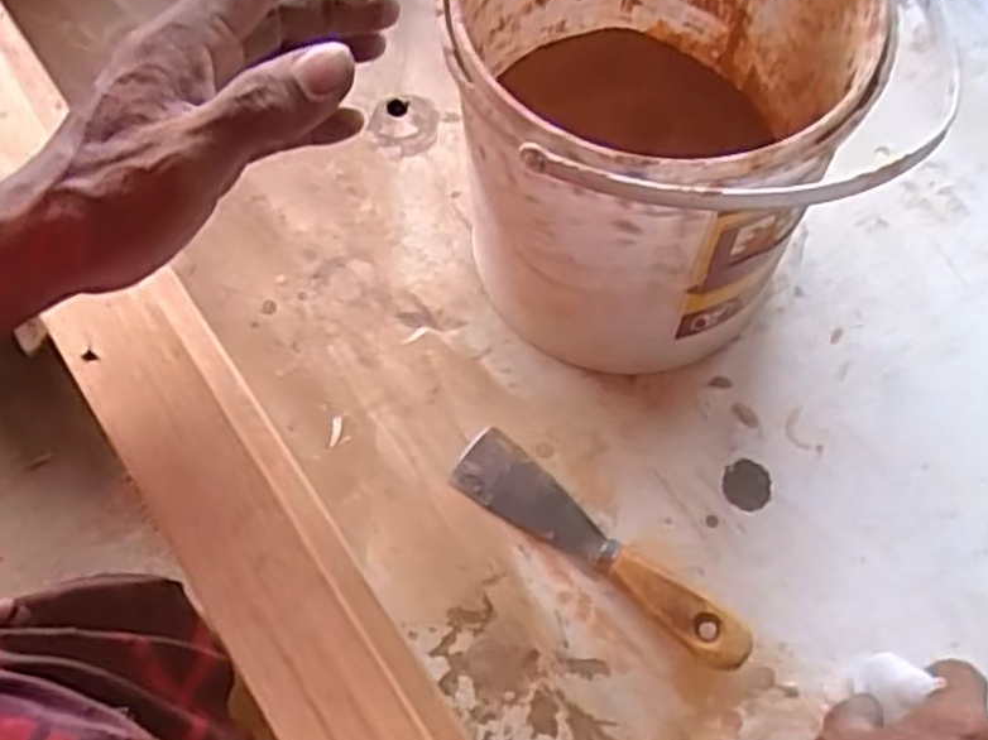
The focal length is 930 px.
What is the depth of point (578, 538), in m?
0.45
